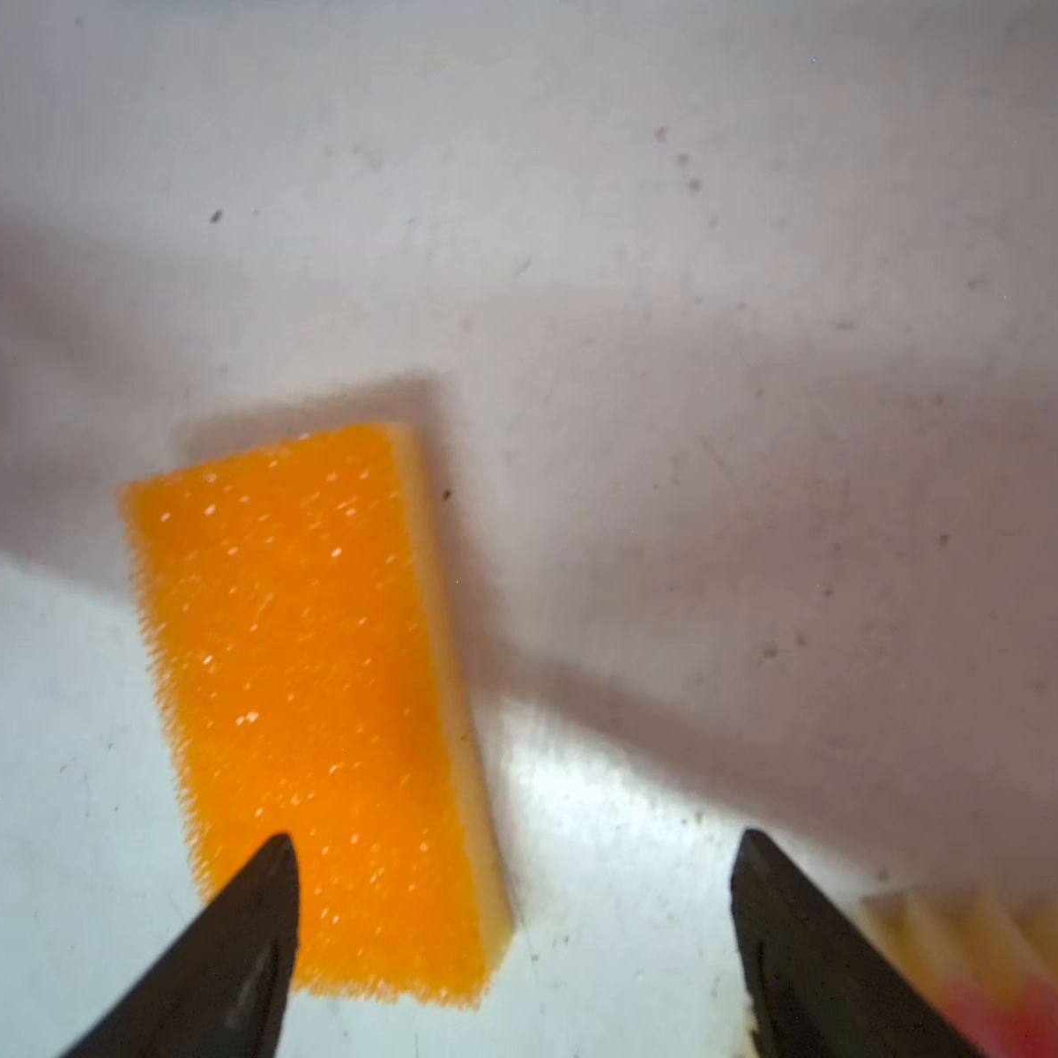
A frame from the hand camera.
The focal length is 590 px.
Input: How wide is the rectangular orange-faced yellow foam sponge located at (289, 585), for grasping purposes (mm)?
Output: around 74 millimetres
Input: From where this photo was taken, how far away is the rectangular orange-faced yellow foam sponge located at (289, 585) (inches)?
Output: around 5.1 inches
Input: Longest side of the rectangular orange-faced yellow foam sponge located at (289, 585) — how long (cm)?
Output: around 11.7 centimetres
